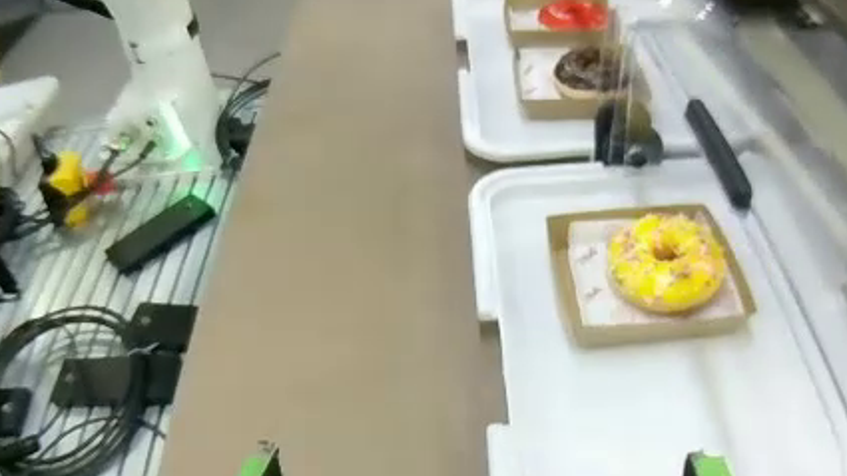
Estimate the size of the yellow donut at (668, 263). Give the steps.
Real size: about 9.4 cm
Edge pixels: (610, 263), (726, 263)
Size in pixels = 726 - 610 = 116 px
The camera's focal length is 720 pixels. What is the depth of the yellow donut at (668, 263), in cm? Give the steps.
Distance = focal length * real size / size in pixels = 720 * 9.4 / 116 = 58.3 cm
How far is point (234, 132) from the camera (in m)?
1.034
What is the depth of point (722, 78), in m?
0.457
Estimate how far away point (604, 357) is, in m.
0.525
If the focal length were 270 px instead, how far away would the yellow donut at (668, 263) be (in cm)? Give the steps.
Distance = focal length * real size / size in pixels = 270 * 9.4 / 116 = 21.9 cm
